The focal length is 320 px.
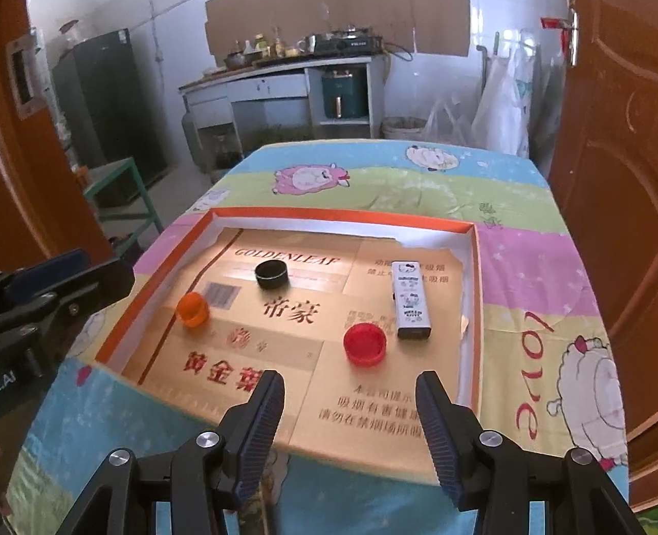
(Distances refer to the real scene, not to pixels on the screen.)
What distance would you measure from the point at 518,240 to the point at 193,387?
353 millimetres

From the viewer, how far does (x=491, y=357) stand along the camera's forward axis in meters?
0.207

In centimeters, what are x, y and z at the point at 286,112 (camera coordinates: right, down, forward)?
(-29.0, -102.1, 189.8)

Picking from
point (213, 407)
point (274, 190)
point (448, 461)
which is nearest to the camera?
point (448, 461)

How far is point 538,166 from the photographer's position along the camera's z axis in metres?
1.204

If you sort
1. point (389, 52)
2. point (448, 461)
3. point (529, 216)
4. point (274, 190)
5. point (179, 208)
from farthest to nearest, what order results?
point (179, 208) → point (389, 52) → point (274, 190) → point (529, 216) → point (448, 461)

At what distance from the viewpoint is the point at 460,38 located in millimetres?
1429

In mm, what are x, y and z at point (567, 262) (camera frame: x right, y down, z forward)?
(256, -12, 271)

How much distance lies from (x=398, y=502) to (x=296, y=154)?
1.788ft

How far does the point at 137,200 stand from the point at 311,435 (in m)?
2.630

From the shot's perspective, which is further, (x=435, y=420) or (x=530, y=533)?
(x=530, y=533)

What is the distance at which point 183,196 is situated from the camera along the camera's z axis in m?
2.097

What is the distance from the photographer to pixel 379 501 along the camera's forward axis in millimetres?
145

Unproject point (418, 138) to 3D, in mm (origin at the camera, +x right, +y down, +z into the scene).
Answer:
(478, -718, 1596)

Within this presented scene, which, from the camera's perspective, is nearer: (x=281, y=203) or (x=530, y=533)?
(x=530, y=533)

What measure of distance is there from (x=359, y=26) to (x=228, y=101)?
3.063ft

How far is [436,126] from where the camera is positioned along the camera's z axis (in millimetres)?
1137

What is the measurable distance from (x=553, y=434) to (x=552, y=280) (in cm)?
16.2

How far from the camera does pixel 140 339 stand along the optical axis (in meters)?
0.263

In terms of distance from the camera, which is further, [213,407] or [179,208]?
[179,208]

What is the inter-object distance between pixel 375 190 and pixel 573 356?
30.8 centimetres

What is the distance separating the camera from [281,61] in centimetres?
142.9

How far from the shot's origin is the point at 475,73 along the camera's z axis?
1527 millimetres
